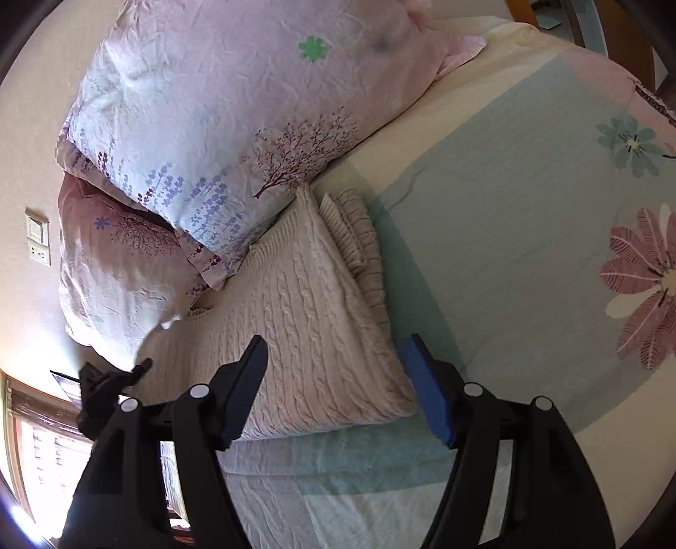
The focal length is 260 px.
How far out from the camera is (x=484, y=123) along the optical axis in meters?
0.153

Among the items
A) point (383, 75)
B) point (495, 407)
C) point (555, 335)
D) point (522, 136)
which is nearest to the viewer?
point (495, 407)

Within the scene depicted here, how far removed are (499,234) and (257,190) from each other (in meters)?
0.229

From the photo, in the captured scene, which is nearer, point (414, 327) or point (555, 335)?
point (555, 335)

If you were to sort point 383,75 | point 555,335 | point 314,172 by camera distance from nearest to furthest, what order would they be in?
point 555,335
point 383,75
point 314,172

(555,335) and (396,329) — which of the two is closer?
(555,335)

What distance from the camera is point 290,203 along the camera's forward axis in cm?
28.8

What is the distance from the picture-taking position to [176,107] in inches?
6.50

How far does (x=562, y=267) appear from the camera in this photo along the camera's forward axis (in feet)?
0.329

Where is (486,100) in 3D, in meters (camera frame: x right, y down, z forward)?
(0.125, -0.149, 0.155)

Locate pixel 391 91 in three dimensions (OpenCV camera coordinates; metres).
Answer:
(0.050, -0.174, 0.195)

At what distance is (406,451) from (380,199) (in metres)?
0.186

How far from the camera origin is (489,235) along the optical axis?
136mm

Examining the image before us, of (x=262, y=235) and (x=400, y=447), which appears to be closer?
(x=400, y=447)

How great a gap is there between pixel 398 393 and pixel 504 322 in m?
0.067

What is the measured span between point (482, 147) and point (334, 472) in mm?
261

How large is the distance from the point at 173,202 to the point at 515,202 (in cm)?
32.4

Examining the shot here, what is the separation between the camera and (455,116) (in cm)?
17.4

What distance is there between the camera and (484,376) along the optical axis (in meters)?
0.115

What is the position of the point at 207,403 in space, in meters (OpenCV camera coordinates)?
(-0.043, 0.041, 0.070)

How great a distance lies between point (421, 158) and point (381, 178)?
0.040m

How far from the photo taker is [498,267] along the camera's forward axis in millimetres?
127

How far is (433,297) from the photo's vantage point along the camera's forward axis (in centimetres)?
15.2
